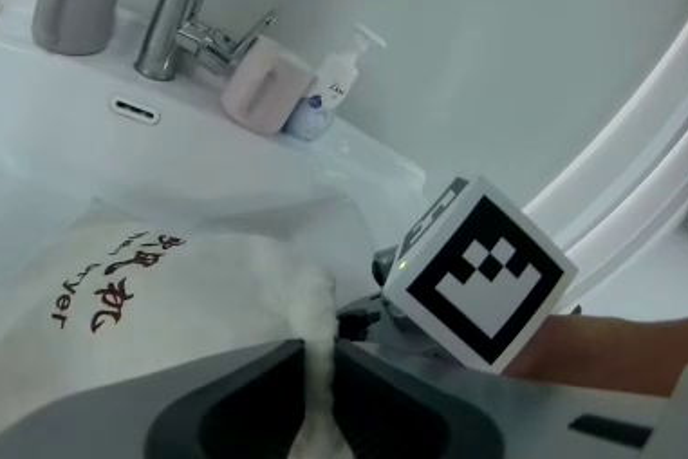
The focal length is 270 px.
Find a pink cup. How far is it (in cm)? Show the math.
Position in the image: (268, 87)
Endpoints: (240, 124), (287, 53)
Size in pixels = √((287 - 240)² + (124 - 53)²) = 85 px
Physical size ≈ 9.3 cm
Depth = focal length × physical size / size in pixels = 270 × 9.3 / 85 = 29.5 cm
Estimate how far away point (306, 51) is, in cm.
46.4
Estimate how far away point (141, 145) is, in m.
0.271
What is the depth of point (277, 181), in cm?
34.9
